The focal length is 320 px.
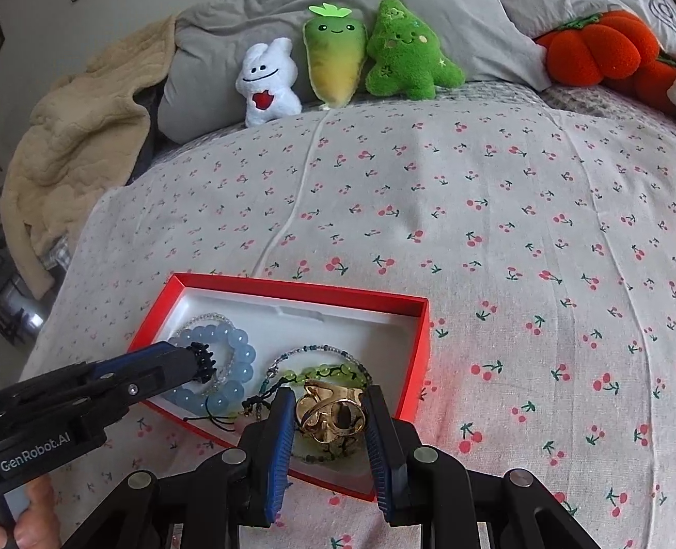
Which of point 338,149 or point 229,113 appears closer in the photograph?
point 338,149

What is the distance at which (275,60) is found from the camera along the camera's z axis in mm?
484

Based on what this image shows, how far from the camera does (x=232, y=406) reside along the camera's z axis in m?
0.150

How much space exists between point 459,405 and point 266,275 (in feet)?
0.585

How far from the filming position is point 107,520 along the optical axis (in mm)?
40

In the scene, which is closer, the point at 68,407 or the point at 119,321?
the point at 68,407

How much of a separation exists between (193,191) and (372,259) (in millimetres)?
300

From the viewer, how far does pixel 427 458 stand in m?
0.071

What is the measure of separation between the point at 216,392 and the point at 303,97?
0.546 meters

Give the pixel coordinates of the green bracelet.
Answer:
(322, 373)

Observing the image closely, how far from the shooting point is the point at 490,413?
0.146 m

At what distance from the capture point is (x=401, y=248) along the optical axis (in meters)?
0.234

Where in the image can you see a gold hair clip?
[331,413]

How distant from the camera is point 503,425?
0.139 m

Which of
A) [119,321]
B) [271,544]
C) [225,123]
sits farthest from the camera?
[225,123]

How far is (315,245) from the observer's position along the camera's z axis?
26.0 cm

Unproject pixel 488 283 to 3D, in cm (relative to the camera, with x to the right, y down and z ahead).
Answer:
(9.9, 0.4, 19.3)

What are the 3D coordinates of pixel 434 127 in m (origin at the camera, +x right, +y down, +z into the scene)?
(0.103, -0.161, 0.308)

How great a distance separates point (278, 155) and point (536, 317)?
0.329 meters
